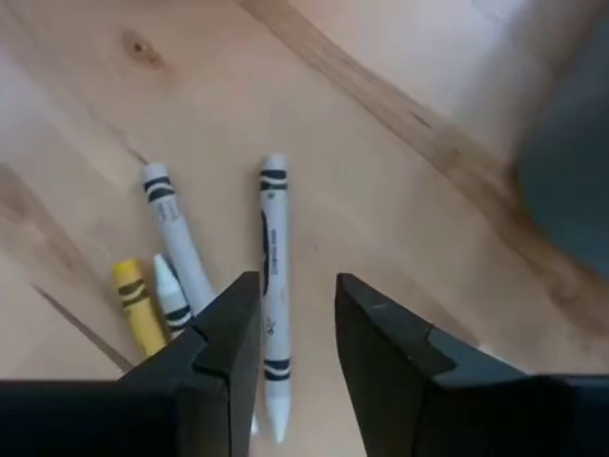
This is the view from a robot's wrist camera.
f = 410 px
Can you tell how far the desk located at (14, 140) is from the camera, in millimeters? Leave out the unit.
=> 132
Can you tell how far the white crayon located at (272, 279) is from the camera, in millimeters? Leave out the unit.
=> 132
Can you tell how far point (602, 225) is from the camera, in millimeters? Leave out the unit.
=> 110
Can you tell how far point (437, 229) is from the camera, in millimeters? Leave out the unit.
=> 144
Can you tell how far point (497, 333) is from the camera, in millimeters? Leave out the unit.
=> 144
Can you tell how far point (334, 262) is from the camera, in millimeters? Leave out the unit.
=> 140
